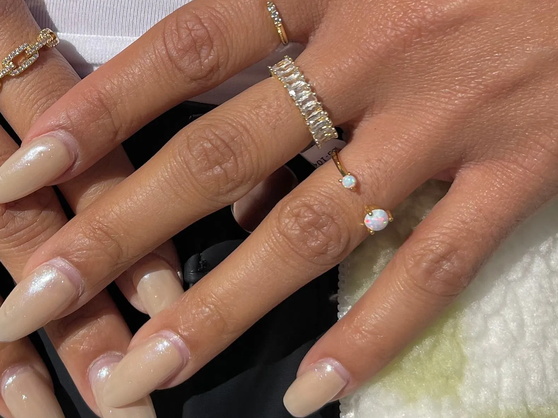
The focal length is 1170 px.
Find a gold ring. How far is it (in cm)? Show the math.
Position in the image: (305, 101)
Endpoints: (280, 59), (330, 141)
Size in the image = sqrt((330 - 280)^2 + (141 - 59)^2) = 96 px
True size: about 2.0 cm
Depth = focal length * true size / size in the image = 1170 * 2.0 / 96 = 24.4 cm
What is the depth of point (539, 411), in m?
0.25
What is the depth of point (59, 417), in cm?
25.7
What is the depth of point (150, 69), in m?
0.25
